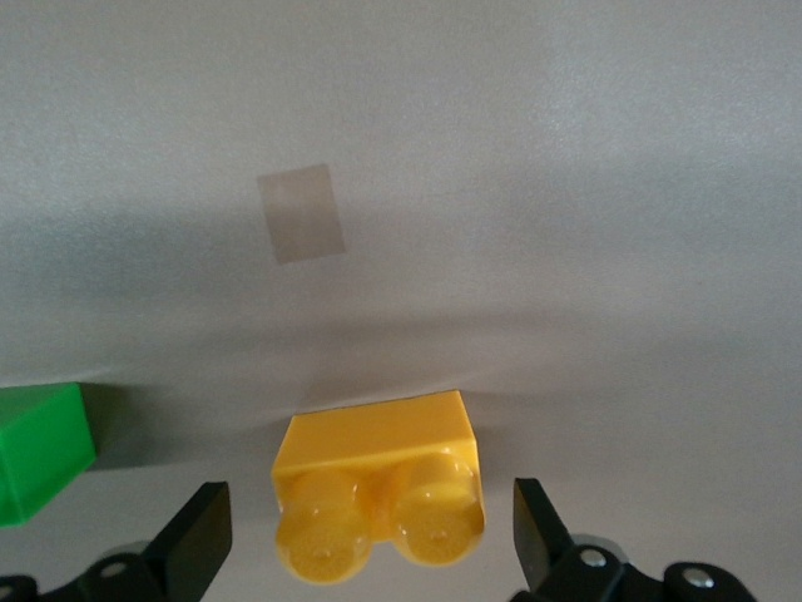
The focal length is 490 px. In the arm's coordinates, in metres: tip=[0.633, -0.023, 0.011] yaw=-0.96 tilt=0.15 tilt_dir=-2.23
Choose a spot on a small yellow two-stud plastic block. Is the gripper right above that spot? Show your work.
Small yellow two-stud plastic block: at (380, 487)
Spot straight below the gripper: (374, 490)
Error right in the picture ≈ 0.002 m
Error up in the picture ≈ 0.010 m
Picture right, in the arm's axes = (cos(yaw), sin(yaw)) = (cos(-0.96), sin(-0.96)) = (0.574, -0.819)
Picture up, in the arm's axes = (-sin(yaw), cos(yaw)) = (0.819, 0.574)
Move = error right × picture right + error up × picture up = 0.002 × (0.574, -0.819) + 0.010 × (0.819, 0.574) = (0.009, 0.004) m
Target = tip + move = (0.633, -0.023) + (0.009, 0.004) = (0.642, -0.019) m
Distance to move = √(0.009² + 0.004²) = 0.010 m
Lined up (within 0.02 m)? 0.010 < 0.02, so yes
